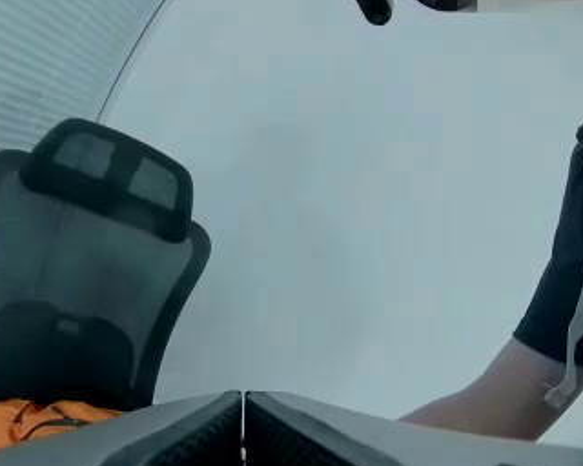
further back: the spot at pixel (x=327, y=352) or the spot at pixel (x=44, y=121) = spot at pixel (x=327, y=352)
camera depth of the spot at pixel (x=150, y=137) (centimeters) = 63.5
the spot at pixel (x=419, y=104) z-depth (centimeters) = 69.3
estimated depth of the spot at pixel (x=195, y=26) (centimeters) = 61.2
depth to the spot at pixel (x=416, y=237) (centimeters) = 72.0
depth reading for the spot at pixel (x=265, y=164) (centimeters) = 67.8
